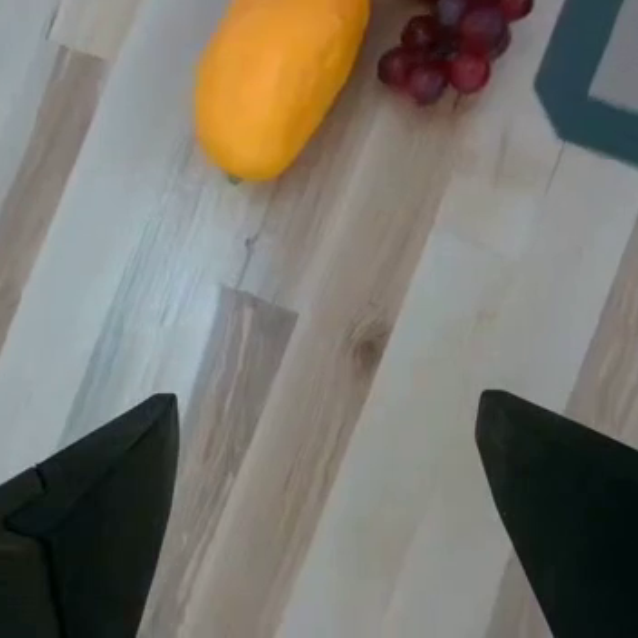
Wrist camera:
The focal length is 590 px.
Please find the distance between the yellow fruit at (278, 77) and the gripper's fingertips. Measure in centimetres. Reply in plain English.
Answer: That's about 18.0 cm.
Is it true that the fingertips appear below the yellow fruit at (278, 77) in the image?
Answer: Yes.
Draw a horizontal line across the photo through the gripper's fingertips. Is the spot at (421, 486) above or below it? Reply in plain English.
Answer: The spot at (421, 486) appears below the gripper's fingertips in the photo.
